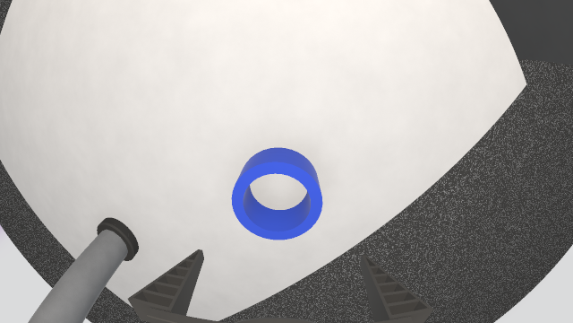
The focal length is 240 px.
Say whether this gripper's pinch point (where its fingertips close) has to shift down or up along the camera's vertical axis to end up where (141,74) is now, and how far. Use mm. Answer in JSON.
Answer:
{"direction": "up", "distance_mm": 177}

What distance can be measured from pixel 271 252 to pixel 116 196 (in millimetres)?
273

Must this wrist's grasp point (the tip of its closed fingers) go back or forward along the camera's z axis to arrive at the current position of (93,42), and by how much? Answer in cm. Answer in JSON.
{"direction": "forward", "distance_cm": 8.8}

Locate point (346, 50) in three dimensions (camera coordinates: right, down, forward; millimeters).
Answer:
(67, -125, 245)

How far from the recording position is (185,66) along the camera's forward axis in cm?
25.4

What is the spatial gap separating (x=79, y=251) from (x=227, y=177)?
47.1 centimetres

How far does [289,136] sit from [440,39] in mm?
235

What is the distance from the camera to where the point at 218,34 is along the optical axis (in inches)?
9.48

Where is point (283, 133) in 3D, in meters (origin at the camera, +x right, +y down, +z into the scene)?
(-0.004, -0.033, 0.283)

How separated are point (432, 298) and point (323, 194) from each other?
7.530 feet

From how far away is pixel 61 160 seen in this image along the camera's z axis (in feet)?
1.00

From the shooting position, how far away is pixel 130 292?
0.43 meters

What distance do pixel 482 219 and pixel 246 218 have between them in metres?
1.94

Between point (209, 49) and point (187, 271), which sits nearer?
point (187, 271)

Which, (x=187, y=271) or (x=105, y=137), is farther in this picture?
(x=105, y=137)

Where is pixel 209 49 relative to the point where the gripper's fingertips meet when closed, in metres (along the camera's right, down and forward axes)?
(-0.087, -0.194, 0.100)

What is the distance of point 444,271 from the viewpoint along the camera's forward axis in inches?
61.58

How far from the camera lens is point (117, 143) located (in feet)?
0.95

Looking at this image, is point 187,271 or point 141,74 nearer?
point 187,271

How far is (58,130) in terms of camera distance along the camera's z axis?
284 millimetres

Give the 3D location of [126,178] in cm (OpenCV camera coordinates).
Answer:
(-24.7, 2.7, 31.2)

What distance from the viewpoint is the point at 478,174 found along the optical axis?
123.9 cm

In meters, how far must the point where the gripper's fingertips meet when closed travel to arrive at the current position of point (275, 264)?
0.23

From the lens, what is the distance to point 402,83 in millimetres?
256

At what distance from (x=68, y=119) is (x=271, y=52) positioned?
352mm
